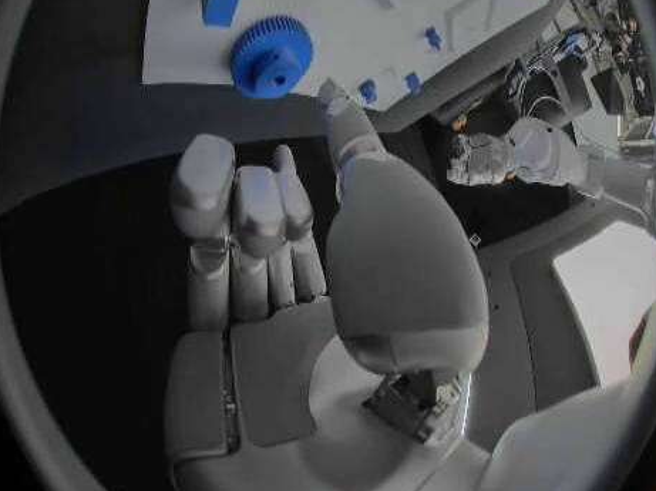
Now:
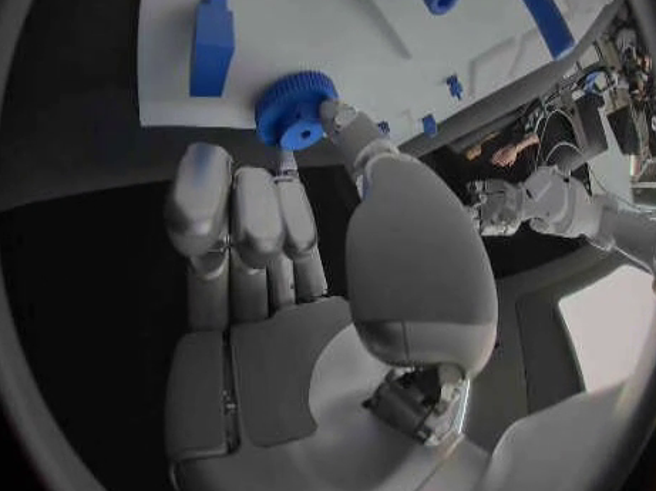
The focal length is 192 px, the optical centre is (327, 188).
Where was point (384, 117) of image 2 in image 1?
[370, 75]
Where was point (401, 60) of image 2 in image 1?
[384, 10]
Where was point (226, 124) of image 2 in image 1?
[224, 80]
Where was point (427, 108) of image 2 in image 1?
[410, 65]
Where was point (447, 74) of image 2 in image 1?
[426, 26]
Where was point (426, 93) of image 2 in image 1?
[408, 47]
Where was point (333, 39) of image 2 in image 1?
out of view
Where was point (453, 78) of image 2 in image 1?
[431, 31]
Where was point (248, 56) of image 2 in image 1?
[248, 4]
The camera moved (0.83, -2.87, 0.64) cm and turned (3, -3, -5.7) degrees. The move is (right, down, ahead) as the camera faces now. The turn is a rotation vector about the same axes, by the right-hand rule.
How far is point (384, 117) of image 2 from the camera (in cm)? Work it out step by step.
In image 1: (370, 75)
Lens distortion: too large to triangulate
Estimated depth ≈ 21.4 cm
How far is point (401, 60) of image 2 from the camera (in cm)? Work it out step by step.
In image 1: (384, 10)
Lens distortion: too large to triangulate
Estimated depth ≈ 12.5 cm
